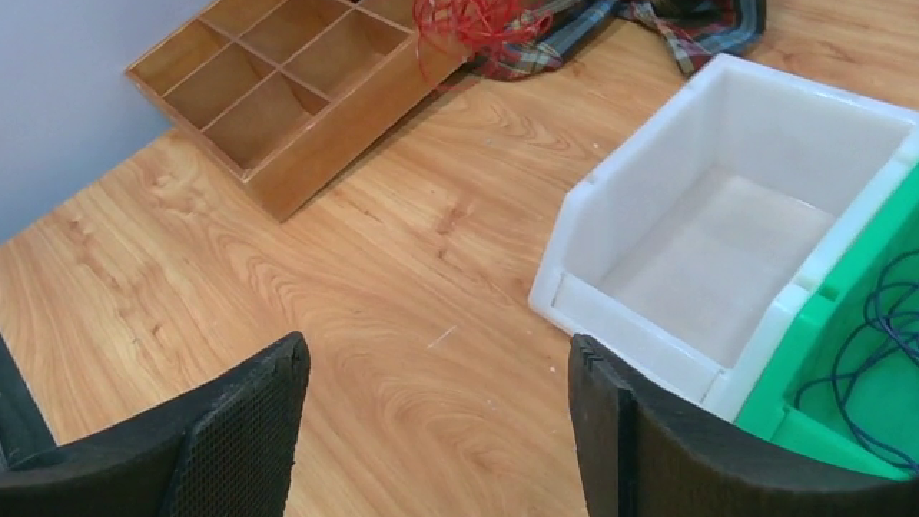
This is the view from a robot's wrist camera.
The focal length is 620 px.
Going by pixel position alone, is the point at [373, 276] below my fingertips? No.
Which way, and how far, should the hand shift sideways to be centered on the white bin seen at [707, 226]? To be in line with the white bin seen at [707, 226], the fingertips should slide 0.156 m right.
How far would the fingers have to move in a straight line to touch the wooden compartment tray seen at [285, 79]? From the fingertips, the distance to the wooden compartment tray seen at [285, 79] comes to 0.419 m.
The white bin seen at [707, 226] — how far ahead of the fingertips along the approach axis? The forward offset of the white bin seen at [707, 226] from the gripper's fingertips along the gripper's pointing direction is 0.184 m.
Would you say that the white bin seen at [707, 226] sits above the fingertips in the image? Yes.
